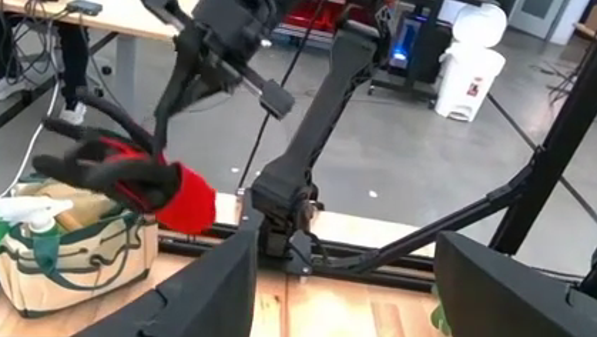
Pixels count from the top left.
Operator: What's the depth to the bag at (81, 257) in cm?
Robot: about 55 cm
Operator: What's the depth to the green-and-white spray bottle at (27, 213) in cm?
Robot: about 52 cm
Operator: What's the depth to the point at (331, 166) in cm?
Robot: about 288 cm
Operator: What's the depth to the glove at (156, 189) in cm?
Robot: about 45 cm
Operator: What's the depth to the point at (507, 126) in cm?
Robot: about 418 cm
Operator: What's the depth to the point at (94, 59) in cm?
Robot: about 309 cm
